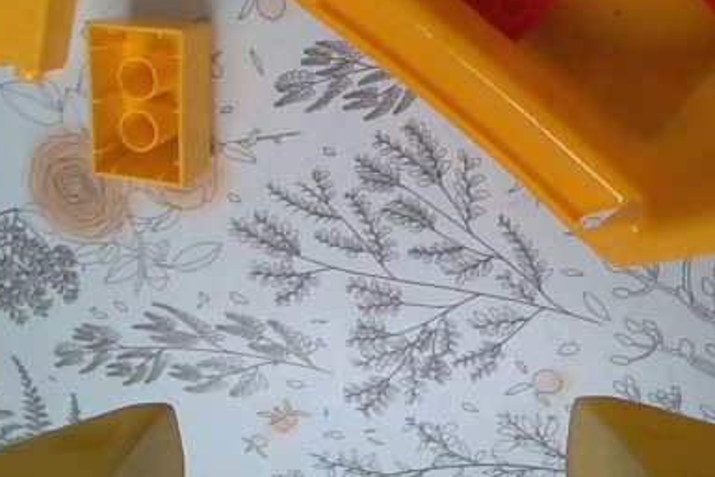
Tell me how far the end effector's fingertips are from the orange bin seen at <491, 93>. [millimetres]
That's about 97 mm.
